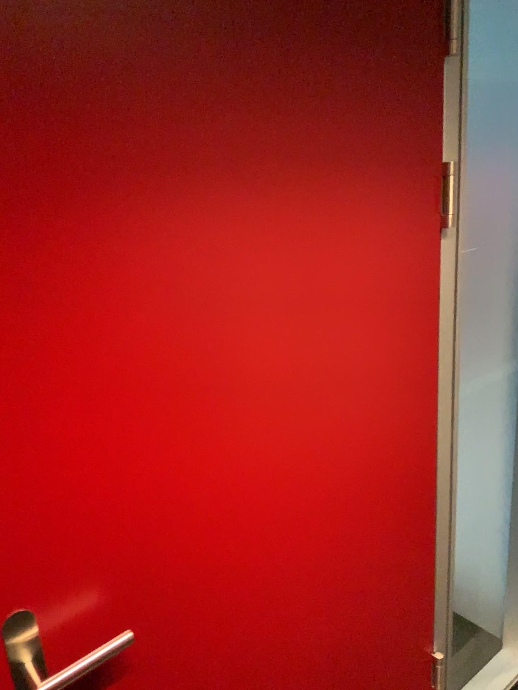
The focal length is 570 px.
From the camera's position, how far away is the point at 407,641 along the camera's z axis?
132cm

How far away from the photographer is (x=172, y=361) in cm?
78

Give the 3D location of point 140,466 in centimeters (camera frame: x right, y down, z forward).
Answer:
(-16, 18, 78)

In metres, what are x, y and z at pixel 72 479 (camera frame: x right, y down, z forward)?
(-0.23, 0.18, 0.72)

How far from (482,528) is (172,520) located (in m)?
1.41

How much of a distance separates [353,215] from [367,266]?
10 cm

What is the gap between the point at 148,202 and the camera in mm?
719

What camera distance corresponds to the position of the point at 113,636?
0.79 m

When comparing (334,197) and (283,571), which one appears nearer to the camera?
(334,197)

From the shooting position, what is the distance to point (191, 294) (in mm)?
783

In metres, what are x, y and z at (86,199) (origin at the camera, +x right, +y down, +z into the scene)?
(-0.20, -0.16, 0.67)

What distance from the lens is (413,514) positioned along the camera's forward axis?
1.25 metres

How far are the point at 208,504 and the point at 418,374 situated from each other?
20.7 inches

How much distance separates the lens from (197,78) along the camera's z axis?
0.73 m

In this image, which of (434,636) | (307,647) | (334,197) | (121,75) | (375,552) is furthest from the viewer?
(434,636)

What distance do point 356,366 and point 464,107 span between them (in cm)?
64

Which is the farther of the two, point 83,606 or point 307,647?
point 307,647

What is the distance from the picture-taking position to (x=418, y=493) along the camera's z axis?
125cm

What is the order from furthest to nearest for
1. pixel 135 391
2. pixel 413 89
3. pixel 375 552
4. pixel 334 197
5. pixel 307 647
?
pixel 375 552
pixel 307 647
pixel 413 89
pixel 334 197
pixel 135 391

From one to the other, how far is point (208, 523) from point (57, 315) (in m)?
0.40

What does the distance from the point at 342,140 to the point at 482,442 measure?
1268mm

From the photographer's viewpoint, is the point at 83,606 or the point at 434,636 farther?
the point at 434,636

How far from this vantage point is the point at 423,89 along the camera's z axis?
101cm
